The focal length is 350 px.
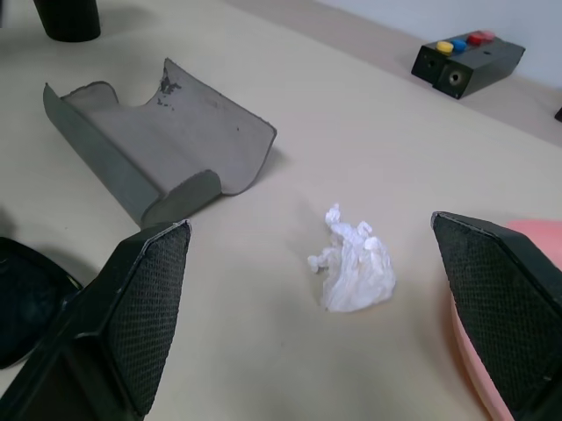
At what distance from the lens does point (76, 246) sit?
0.21 meters

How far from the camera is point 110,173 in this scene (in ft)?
0.75

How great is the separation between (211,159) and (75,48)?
0.926 ft

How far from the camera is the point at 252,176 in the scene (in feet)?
0.89

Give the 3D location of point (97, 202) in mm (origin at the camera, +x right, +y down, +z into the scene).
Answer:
(-126, -5, 239)

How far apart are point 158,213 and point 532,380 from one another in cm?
19.7

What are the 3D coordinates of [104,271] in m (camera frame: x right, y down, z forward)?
(-0.033, 0.012, 0.066)

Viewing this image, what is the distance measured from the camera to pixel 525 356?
0.06m

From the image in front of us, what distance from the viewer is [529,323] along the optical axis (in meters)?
0.06

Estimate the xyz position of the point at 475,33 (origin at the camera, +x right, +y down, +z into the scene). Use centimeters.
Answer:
(27.8, -24.7, 48.1)

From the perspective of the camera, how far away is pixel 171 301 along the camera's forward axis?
0.08 meters

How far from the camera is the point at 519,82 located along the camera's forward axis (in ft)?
1.73

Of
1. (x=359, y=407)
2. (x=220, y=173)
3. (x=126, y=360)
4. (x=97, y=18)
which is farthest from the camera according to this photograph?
(x=97, y=18)

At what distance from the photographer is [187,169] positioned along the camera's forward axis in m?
0.27

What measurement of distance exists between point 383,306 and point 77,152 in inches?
9.75

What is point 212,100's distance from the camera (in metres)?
0.31

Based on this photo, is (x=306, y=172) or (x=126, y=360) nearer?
(x=126, y=360)

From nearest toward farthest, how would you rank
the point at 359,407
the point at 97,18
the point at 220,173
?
1. the point at 359,407
2. the point at 220,173
3. the point at 97,18

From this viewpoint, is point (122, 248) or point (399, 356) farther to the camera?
point (399, 356)

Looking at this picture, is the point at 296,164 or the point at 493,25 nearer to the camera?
the point at 296,164

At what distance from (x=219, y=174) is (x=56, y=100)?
0.450 ft

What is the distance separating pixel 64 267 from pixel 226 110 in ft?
0.57

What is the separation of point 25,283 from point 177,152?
14.1cm
